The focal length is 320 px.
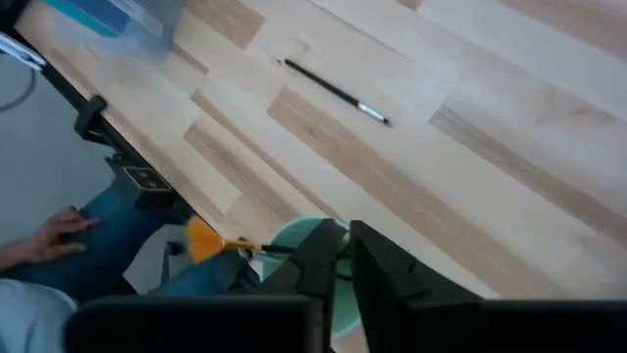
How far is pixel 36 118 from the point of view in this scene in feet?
5.58

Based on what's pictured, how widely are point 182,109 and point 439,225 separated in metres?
0.33

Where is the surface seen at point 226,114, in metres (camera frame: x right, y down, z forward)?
(-0.104, -0.076, 0.381)

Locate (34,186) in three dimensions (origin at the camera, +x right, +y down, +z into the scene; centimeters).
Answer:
(-146.0, 4.7, 165.4)

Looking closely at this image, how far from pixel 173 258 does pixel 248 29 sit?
1174 mm

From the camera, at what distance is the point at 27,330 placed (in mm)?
539

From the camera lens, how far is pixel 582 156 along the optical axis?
10.54 inches

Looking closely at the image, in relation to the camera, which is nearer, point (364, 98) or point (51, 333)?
point (364, 98)

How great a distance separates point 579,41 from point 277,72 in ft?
0.95

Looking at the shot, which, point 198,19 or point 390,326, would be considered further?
point 198,19

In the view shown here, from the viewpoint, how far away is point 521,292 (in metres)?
0.27

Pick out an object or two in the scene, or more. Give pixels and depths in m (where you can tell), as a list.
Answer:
- orange tuft (201, 238)
- brush (333, 90): 0.341 m
- green cup (298, 240)

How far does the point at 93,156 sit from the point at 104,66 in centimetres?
134.4

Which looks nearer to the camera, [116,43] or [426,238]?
[426,238]

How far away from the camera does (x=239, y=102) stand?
14.88 inches

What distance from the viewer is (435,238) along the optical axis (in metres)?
0.29

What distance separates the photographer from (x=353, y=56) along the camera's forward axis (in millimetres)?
342

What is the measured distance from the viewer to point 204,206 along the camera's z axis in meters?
0.38
